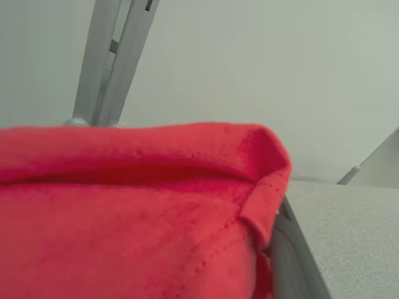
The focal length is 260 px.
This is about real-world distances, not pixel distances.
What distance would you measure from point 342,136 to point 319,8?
0.461 m

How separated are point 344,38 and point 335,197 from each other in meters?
0.366

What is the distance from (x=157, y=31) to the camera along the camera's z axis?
46.6 cm

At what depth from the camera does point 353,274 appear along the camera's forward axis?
0.306m

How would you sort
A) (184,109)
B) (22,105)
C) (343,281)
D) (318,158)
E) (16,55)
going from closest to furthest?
(343,281), (16,55), (22,105), (184,109), (318,158)

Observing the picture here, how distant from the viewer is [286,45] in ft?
1.759

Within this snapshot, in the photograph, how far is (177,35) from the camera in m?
0.476

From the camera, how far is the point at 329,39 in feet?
1.792

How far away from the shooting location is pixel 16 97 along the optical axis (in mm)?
483

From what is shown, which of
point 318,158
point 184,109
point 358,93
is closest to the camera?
point 184,109

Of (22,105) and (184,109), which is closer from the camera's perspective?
(22,105)

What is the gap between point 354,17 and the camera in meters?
0.521

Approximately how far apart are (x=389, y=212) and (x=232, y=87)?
43.7cm

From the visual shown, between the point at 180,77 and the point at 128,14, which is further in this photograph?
the point at 180,77

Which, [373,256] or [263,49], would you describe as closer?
[373,256]

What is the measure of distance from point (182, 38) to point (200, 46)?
0.036 m

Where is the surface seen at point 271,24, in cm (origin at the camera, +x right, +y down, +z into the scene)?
(13.9, -24.3, 49.7)

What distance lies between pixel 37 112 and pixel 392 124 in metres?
1.037

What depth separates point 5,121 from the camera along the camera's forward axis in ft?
1.665

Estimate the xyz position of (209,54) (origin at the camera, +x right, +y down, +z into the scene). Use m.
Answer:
(0.020, -0.183, 0.513)

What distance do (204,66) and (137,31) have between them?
133 millimetres

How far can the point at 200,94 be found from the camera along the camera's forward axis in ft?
1.862

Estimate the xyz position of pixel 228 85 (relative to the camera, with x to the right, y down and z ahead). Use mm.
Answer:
(62, -137, 569)
